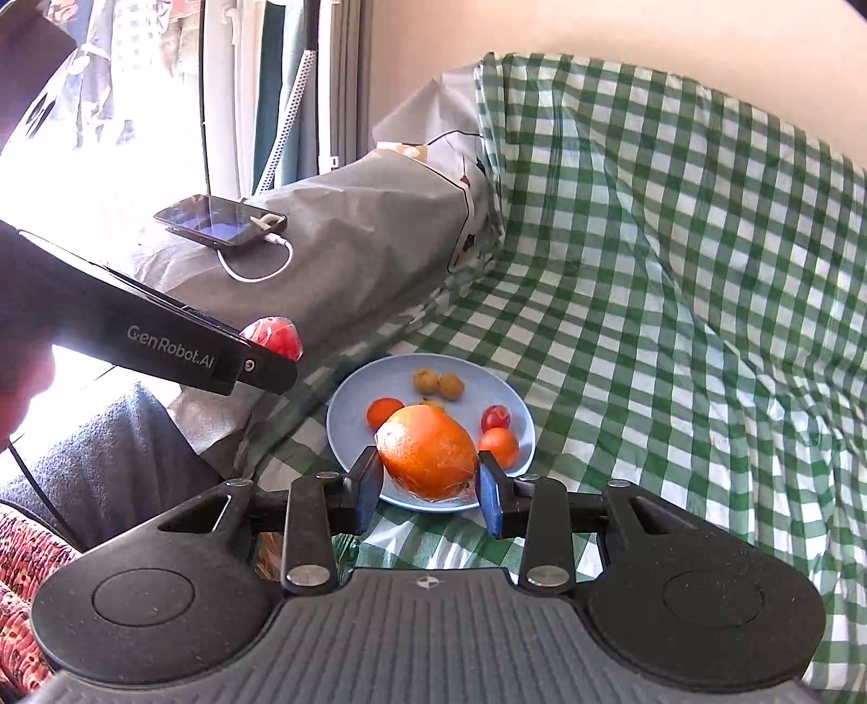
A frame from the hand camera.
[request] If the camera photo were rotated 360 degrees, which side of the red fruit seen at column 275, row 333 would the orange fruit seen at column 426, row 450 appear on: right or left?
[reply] Right.
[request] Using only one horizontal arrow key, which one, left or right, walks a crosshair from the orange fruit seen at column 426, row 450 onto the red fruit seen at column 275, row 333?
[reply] Left.
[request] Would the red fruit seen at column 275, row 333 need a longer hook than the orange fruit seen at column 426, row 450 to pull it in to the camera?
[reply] Yes.
